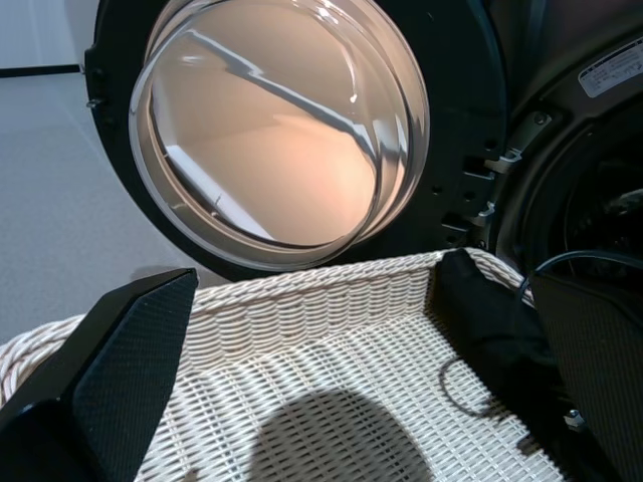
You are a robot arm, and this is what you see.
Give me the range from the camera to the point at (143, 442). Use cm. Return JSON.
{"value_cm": 7.9}
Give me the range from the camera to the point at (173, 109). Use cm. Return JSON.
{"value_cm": 35.3}
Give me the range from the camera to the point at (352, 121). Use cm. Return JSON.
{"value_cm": 33.8}
